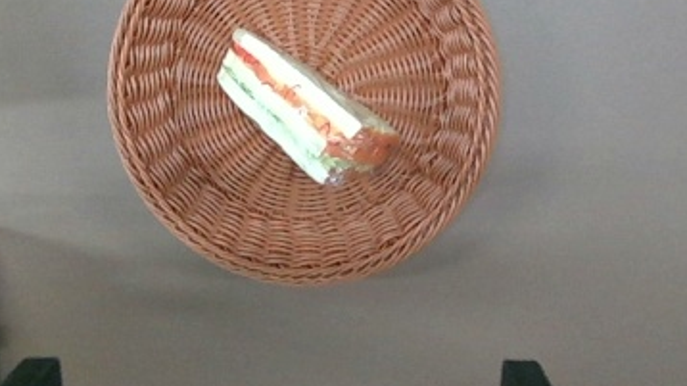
Comparing the basket at (167, 162) with the sandwich, is it an error to call the basket at (167, 162) the larger one? no
Suppose the sandwich exactly fills one box and the basket at (167, 162) exactly fills another. Which box holds the basket at (167, 162), the smaller box or the bigger box? the bigger box
Is the part of the basket at (167, 162) lost if only the right half of the frame is kept? yes
